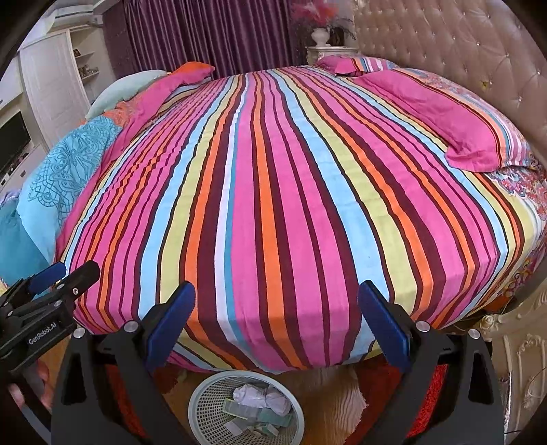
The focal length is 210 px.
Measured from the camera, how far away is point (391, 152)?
0.33m

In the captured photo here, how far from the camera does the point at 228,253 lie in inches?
9.41

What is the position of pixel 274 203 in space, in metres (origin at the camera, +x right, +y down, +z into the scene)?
(-0.004, -0.029, 0.283)

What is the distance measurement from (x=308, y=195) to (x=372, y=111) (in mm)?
404

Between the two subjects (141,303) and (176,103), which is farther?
(176,103)

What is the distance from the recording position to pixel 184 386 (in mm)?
495

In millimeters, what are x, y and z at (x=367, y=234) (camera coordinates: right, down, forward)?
(105, 12, 229)

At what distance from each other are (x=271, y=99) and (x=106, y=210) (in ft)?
1.93

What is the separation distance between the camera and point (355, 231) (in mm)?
234

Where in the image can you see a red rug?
(434, 394)

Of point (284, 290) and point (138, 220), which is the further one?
point (138, 220)

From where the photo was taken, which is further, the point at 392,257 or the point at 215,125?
the point at 215,125

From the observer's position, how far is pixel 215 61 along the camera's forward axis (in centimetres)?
204.5

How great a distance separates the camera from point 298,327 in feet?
0.65

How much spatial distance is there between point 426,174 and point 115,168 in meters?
0.79

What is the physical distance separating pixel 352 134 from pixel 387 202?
0.664 ft

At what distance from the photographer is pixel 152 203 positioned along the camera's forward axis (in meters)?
0.33

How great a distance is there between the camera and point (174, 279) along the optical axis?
22.8cm

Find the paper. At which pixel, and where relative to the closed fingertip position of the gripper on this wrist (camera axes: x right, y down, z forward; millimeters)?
(259, 399), offset (-45, 400, 259)
